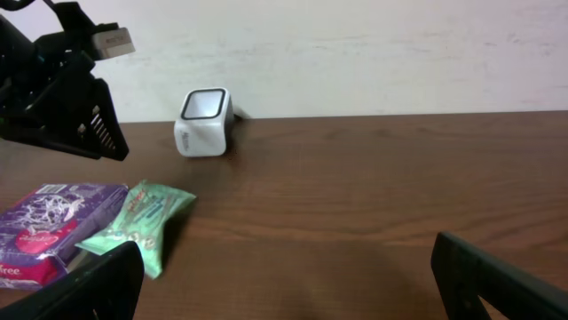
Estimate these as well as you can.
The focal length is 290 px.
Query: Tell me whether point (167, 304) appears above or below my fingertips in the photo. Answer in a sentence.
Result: Point (167, 304) appears below the fingertips in the photo.
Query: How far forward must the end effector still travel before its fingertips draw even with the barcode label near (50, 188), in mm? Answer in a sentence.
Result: Only counting the approach direction, the barcode label near (50, 188) is forward of the fingertip plane by 231 mm.
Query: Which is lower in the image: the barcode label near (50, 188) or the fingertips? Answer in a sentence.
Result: The fingertips are lower in the image.
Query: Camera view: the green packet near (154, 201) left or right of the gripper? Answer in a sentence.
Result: Relative to the gripper, the green packet near (154, 201) is on the left.
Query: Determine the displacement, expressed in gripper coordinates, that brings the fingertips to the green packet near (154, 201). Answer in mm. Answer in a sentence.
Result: In the gripper frame, the offset from the fingertips to the green packet near (154, 201) is 153 mm to the left, 118 mm down and 219 mm forward.
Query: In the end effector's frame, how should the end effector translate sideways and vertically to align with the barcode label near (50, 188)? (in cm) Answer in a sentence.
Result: To line the gripper up with the barcode label near (50, 188) in its own frame, it should move 29 cm to the left and 11 cm down.
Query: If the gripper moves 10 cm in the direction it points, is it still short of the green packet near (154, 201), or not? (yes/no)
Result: Yes.
